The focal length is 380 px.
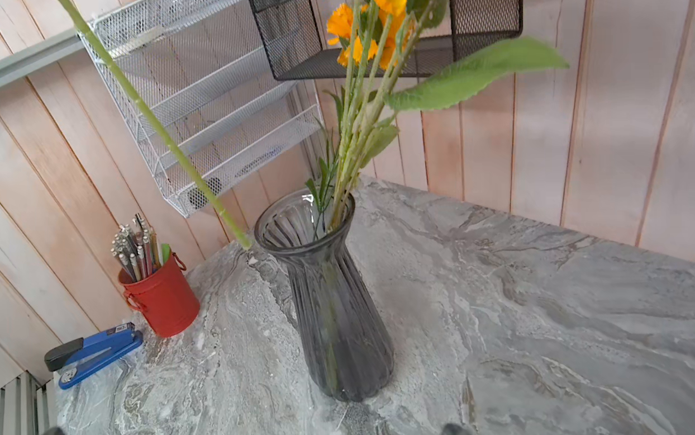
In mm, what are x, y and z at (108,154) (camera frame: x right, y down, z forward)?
(-432, -108, 604)

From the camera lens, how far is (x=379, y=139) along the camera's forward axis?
1.254 feet

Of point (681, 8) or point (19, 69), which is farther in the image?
point (19, 69)

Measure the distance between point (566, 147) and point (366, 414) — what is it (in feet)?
1.29

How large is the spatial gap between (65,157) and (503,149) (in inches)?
27.52

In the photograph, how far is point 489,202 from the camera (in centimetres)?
66.2

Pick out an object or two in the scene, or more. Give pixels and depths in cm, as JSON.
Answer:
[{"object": "red pencil cup", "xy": [161, 299], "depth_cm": 53.7}, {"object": "vase", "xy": [334, 310], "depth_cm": 36.9}]

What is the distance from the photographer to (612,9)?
45.9cm

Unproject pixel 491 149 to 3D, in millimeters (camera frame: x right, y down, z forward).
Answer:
(201, -92, 626)

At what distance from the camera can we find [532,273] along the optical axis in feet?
1.76

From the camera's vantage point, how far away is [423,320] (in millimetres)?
508

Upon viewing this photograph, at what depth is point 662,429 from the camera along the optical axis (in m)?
0.38

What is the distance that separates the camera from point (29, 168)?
0.52m

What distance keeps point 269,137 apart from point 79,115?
337 mm

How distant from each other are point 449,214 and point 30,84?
704mm

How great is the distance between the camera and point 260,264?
0.68 meters

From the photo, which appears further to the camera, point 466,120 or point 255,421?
point 466,120

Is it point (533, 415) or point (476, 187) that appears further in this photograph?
point (476, 187)
